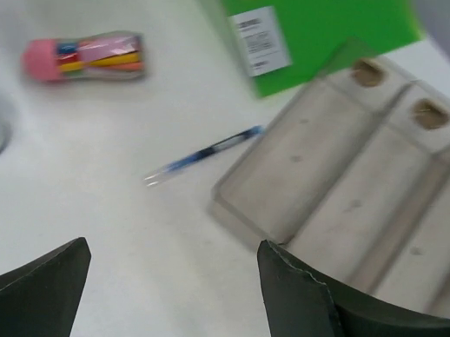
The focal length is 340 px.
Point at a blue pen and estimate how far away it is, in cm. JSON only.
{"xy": [166, 171], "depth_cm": 36.8}
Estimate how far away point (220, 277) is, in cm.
33.9
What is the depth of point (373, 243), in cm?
35.5
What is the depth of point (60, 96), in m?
0.388
